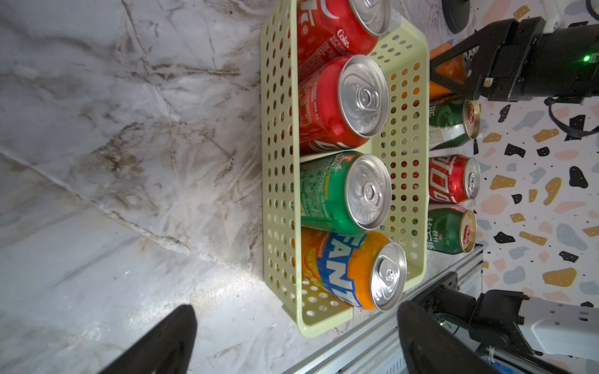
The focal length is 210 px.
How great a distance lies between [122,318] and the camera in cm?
17.3

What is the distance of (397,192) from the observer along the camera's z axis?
0.298m

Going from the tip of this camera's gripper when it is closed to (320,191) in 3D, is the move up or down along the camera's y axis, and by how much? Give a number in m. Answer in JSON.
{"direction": "up", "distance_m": 0.052}

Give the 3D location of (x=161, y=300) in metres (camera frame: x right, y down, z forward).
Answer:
(-0.120, 0.088, 0.187)

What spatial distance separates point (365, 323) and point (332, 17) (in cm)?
38.1

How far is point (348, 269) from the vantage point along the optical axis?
0.563 feet

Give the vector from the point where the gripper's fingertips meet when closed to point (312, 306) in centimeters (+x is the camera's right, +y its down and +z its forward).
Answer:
(1.5, 4.7, 10.2)

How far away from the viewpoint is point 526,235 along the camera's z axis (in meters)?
0.586

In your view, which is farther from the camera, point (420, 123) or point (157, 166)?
point (420, 123)

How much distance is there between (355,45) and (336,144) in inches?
2.93

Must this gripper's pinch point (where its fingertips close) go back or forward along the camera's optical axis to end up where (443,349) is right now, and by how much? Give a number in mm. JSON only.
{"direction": "back", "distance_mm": 29}

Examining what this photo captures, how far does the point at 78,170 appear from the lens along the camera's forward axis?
0.156 metres

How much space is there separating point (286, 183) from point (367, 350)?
33.0cm

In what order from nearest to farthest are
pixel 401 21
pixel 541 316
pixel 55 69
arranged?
pixel 55 69 → pixel 401 21 → pixel 541 316

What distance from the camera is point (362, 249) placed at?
0.562ft

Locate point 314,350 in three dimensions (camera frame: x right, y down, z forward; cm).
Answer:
(2.6, 19.9, 28.8)

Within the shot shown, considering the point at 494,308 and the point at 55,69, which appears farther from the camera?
the point at 494,308

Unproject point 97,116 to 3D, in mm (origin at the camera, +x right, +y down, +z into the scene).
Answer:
(-152, -57, 161)

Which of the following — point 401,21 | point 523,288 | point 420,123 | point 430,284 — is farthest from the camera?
point 523,288

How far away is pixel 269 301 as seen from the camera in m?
0.247

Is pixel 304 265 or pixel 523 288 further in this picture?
pixel 523 288

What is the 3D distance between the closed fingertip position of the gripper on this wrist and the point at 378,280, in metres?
0.098

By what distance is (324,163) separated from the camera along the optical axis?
169 millimetres

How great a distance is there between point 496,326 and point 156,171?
557 millimetres

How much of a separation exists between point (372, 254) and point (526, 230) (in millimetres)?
716

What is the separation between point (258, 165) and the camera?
0.235 metres

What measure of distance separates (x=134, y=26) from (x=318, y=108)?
0.165 meters
